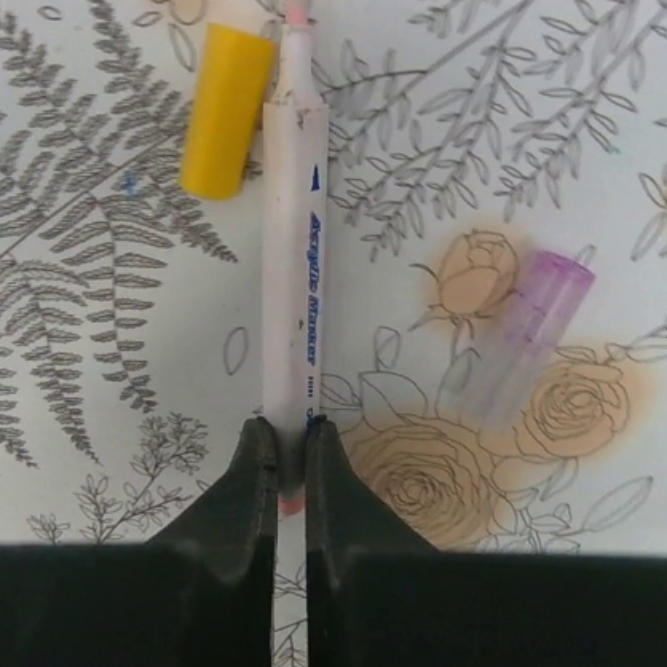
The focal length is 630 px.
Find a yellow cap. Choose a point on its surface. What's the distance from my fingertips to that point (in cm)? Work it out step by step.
Where the fingertips would meet: at (296, 437), depth ~ 14.9 cm
Yellow cap: at (225, 110), depth ~ 11.7 cm
Forward = object depth - fingertip depth = 11.7 - 14.9 = -3.2 cm
Right of the fingertips ~ -1.3 cm
Down from the fingertips ~ -6.5 cm
Straight-line distance = sqrt(forward**2 + right**2 + down**2) = sqrt((-3.2)**2 + (-1.3)**2 + (-6.5)**2) = 7.4 cm
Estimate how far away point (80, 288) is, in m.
0.143
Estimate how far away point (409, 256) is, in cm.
13.2
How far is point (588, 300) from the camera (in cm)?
13.3
